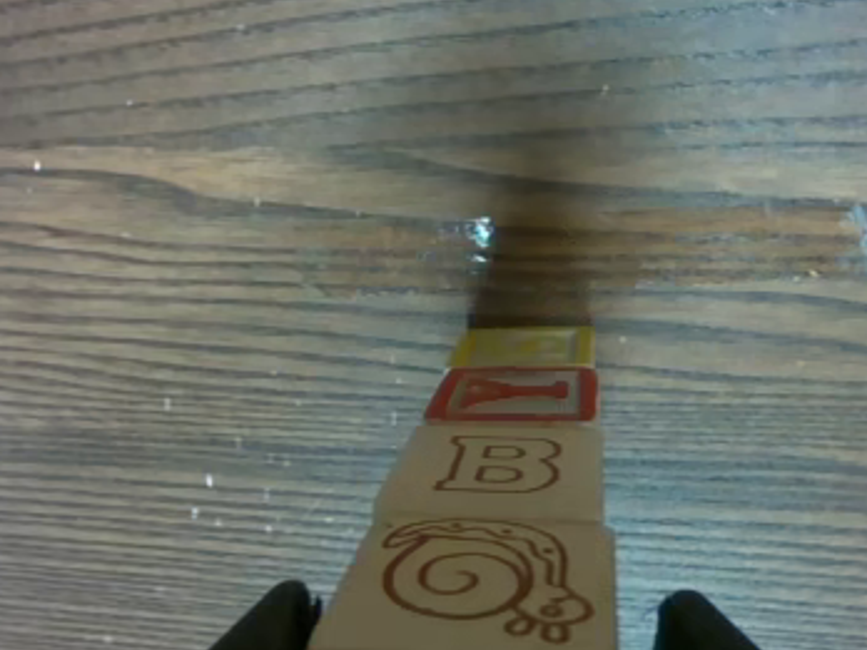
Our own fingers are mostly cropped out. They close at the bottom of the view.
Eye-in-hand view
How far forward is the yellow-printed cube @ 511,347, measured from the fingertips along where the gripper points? 8.6 centimeters
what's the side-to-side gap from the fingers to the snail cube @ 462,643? left: 0.4 centimeters
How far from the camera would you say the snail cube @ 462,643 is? 7.5 centimeters
